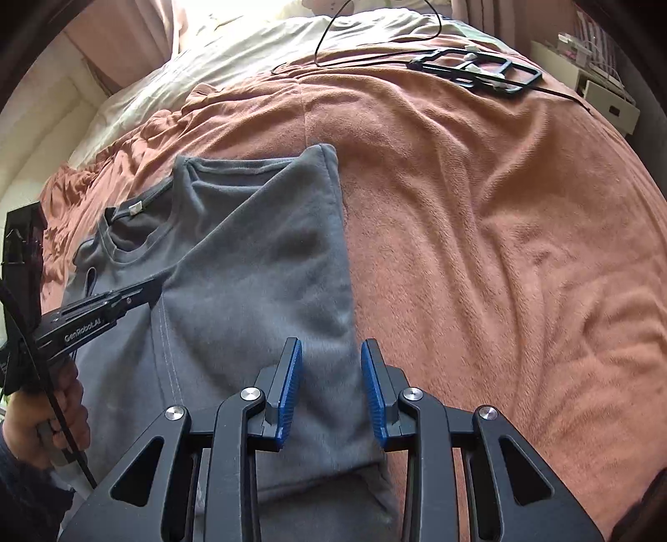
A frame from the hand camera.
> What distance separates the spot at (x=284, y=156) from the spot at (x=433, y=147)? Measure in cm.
About 12.1 centimeters.
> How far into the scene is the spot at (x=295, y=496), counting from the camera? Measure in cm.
9.9 centimeters from the camera.
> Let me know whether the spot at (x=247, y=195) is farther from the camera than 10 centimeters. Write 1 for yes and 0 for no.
1
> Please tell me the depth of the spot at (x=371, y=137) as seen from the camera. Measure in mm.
The spot at (x=371, y=137) sits about 192 millimeters away.
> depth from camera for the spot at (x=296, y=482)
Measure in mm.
101 millimeters, roughly.
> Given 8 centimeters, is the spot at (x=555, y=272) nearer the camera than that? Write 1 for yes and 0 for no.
0
